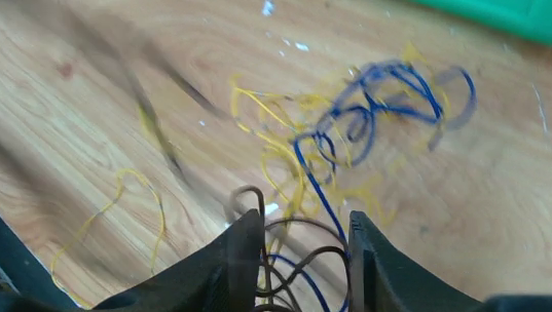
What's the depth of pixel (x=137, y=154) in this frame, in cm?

30.4 cm

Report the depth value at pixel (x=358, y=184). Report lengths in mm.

230 mm

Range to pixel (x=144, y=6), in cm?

34.4 cm

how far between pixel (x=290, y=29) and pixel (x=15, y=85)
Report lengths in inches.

9.6 in

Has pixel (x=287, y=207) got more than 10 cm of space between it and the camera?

Yes

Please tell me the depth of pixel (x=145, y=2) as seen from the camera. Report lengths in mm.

345 mm

